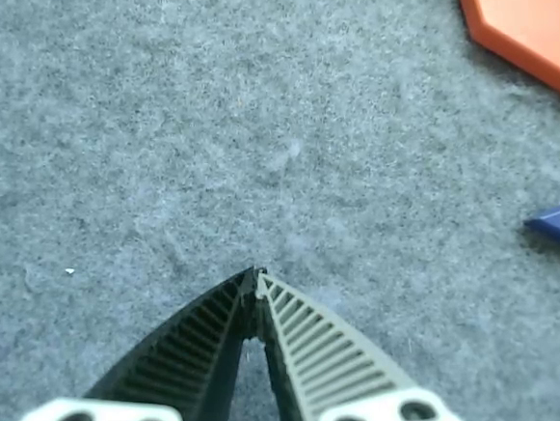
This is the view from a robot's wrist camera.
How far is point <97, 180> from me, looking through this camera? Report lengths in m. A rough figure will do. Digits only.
0.15

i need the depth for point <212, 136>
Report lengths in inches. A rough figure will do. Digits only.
6

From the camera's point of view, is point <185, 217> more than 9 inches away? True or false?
False.

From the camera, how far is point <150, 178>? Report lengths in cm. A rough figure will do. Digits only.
15

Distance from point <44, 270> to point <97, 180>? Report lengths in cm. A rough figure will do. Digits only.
3

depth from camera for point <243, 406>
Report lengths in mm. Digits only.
132

